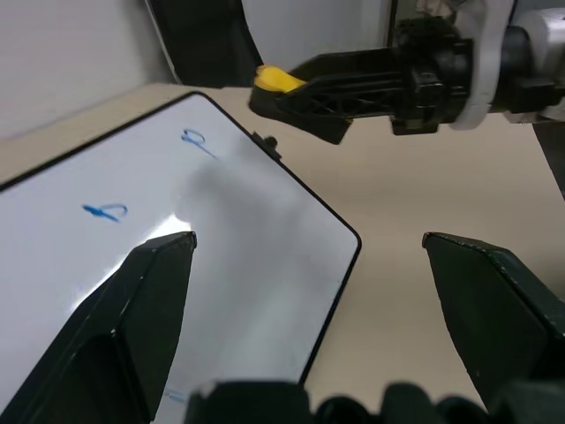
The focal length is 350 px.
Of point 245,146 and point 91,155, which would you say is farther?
point 245,146

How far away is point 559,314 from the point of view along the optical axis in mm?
61

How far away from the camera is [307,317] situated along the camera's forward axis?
0.782 ft

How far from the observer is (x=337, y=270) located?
0.915 ft

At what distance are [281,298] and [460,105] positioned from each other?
0.16m

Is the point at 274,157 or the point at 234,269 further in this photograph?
the point at 274,157

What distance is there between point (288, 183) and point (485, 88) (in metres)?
0.17

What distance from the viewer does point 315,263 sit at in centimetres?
26.9

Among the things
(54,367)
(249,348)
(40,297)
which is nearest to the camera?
(54,367)

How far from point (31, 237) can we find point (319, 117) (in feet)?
0.53

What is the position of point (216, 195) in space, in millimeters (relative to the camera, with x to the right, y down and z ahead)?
(-47, -13, 252)

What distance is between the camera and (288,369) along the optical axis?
8.27 inches

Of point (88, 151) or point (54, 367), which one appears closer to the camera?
point (54, 367)

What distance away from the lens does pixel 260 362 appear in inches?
8.01

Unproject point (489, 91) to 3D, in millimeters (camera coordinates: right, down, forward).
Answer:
(105, -62, 174)

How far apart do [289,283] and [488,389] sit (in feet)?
0.58

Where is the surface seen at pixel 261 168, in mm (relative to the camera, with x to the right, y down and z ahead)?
(-17, -38, 292)

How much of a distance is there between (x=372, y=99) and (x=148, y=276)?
152 mm

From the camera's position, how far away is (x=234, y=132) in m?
0.30

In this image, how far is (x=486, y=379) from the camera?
73 mm

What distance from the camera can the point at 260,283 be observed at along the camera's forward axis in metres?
0.23

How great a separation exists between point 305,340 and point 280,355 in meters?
0.02

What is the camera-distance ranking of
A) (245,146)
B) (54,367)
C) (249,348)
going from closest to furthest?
(54,367) → (249,348) → (245,146)
